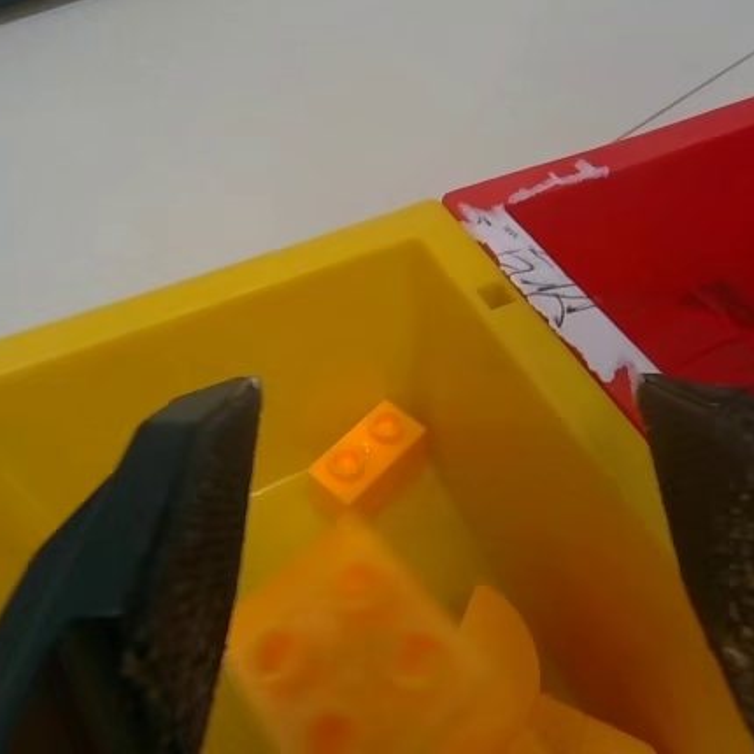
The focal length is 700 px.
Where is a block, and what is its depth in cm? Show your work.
Position in the image: (379, 451)
Endpoints: (333, 495), (415, 420)
Span in the image = sqrt((415 - 333)^2 + (495 - 420)^2) = 111 px
True span: about 3.0 cm
Depth = focal length * true span / span in the image = 700 * 3.0 / 111 = 18.9 cm
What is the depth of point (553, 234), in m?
0.176
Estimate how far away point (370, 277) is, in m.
0.161
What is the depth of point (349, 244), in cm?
15.7
